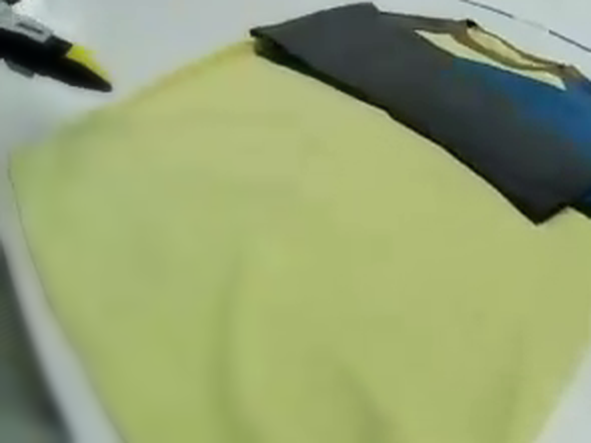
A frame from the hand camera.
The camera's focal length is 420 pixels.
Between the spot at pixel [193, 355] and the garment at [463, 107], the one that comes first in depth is the spot at pixel [193, 355].
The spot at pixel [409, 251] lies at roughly 185 mm from the camera.
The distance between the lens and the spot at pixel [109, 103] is 329 mm.
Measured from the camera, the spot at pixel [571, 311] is 154 mm away.
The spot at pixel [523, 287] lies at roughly 165 mm from the camera.
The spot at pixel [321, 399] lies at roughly 139 mm from the camera.
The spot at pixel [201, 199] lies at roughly 222 mm from the camera.
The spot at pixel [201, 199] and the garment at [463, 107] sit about 182 mm from each other.
